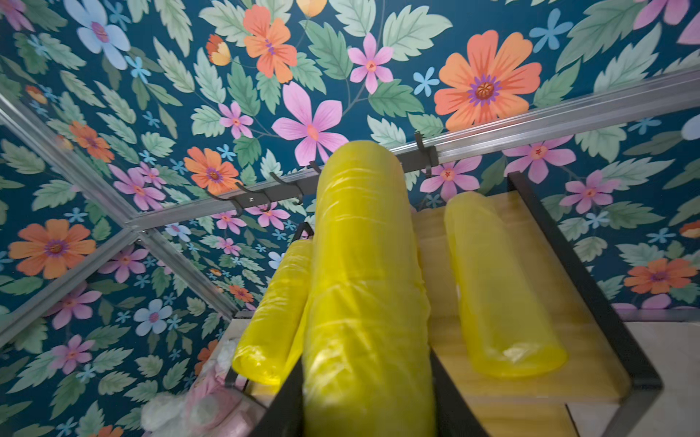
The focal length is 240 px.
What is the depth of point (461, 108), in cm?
32.8
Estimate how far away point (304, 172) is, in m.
0.427
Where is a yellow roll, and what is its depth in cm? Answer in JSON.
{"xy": [514, 346], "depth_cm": 14.6}
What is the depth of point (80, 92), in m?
0.430
